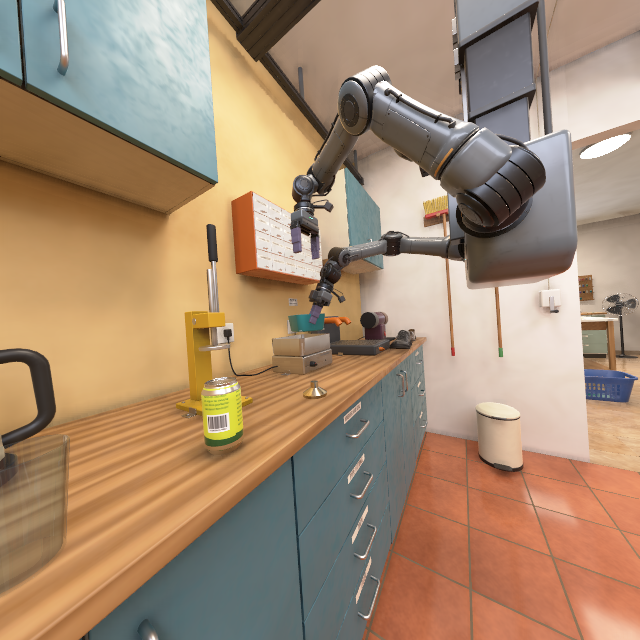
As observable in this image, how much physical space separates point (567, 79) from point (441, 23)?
101.0cm

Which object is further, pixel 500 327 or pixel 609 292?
pixel 609 292

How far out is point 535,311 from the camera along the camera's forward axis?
163.0cm

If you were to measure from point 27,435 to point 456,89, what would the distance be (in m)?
2.687

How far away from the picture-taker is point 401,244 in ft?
3.233

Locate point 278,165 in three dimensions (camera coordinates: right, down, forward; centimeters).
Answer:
(-24.9, -92.7, 135.4)

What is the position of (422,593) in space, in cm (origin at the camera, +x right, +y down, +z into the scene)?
(39.6, 105.6, 87.1)

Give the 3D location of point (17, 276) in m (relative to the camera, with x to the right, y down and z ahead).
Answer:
(-0.715, -0.103, 0.533)

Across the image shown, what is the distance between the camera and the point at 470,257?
539 mm

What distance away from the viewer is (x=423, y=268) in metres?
2.012

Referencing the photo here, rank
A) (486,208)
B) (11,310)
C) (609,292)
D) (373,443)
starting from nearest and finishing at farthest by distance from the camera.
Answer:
1. (486,208)
2. (11,310)
3. (373,443)
4. (609,292)

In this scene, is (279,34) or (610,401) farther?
(610,401)

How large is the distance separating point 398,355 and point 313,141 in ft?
5.553

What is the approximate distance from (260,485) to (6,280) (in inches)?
29.00

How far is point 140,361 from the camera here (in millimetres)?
726

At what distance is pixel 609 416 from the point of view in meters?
2.101

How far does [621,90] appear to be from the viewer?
1385mm

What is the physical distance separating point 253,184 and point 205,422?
3.916 ft

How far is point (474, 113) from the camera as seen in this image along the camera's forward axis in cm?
57.7

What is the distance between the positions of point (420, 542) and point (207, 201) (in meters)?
1.821

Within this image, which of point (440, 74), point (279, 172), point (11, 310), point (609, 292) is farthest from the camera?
point (609, 292)

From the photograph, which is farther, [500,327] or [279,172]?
[500,327]

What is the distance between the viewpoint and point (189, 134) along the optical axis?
59.6 centimetres
